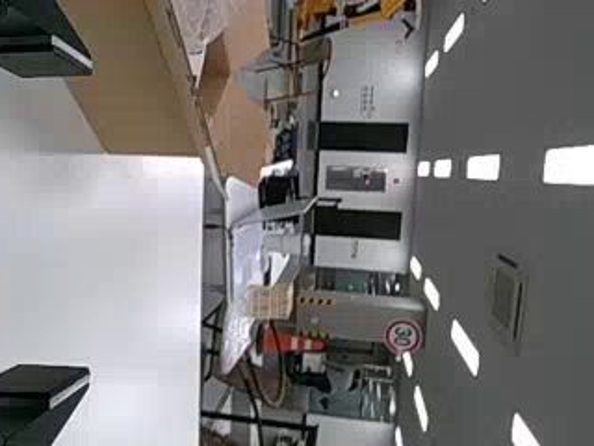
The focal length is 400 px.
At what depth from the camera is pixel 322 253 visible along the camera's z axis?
11250mm

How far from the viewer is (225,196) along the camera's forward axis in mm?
1168

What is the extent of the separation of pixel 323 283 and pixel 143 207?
35.898 ft

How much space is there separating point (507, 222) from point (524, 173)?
588 mm

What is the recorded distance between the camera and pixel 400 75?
33.750 feet

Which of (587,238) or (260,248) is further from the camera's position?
(587,238)

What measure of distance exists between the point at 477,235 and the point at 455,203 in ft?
4.341

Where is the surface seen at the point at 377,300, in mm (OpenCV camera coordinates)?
(1694, 1626, 8534)

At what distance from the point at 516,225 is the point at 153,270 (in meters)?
4.277

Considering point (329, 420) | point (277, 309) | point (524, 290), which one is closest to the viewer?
point (277, 309)

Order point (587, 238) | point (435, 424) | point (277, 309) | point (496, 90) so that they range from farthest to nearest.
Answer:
point (435, 424) > point (496, 90) > point (587, 238) > point (277, 309)

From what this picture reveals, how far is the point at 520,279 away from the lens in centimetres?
387.3

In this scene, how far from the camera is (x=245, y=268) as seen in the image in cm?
138.2

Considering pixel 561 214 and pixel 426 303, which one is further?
pixel 426 303

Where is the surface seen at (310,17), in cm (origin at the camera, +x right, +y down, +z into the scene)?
(21.2, -319.2, 620.7)

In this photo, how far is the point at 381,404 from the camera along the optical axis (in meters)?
11.163

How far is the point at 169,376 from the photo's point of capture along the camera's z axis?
62.2cm

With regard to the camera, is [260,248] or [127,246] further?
[260,248]

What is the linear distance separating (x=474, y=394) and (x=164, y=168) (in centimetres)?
550.6

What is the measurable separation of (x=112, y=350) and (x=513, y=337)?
14.012 feet

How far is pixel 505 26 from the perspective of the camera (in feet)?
15.729

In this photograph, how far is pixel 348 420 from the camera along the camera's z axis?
10970mm

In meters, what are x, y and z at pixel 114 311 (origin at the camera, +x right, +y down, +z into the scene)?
(-0.228, 0.110, 0.492)
